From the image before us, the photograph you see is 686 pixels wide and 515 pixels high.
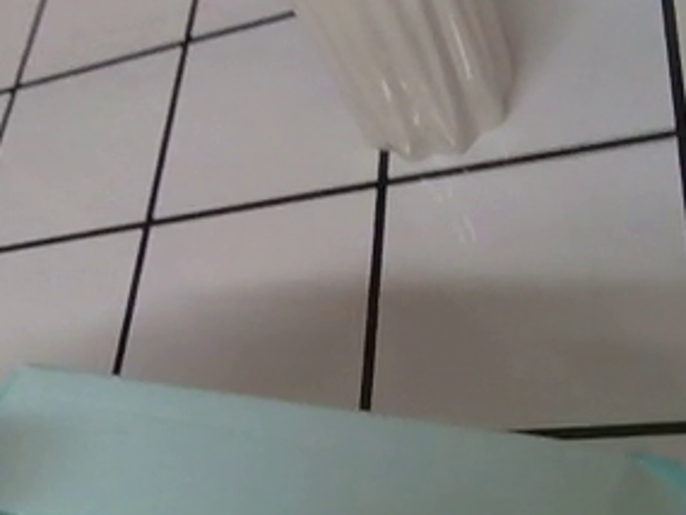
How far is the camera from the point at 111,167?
0.409 metres

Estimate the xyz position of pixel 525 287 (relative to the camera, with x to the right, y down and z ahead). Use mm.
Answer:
(56, 10, 305)

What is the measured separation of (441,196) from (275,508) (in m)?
0.179

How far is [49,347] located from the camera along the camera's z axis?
0.366 m

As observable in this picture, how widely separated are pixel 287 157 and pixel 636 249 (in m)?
0.138

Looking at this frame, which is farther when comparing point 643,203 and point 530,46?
point 530,46

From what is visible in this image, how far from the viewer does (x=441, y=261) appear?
1.055 ft

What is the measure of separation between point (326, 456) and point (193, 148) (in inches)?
9.36

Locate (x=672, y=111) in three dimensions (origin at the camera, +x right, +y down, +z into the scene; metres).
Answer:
(0.105, -0.046, 0.320)

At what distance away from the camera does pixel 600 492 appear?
0.162 metres

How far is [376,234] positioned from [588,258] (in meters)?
0.073

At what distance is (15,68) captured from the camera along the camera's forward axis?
0.479 metres

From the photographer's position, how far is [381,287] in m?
0.325

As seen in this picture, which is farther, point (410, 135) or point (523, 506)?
point (410, 135)

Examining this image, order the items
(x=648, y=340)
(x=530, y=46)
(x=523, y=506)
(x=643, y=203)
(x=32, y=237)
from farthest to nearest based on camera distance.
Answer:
(x=32, y=237), (x=530, y=46), (x=643, y=203), (x=648, y=340), (x=523, y=506)

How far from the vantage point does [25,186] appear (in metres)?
0.425

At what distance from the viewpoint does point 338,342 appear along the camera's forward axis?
319 millimetres

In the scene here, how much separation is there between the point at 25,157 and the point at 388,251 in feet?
0.655

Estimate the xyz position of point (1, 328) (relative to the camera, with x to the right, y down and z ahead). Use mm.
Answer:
(-142, 29, 382)

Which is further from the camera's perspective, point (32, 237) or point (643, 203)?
point (32, 237)

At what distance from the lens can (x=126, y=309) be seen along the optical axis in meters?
0.362

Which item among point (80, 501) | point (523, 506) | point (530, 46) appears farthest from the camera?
point (530, 46)

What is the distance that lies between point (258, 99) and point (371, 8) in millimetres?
118
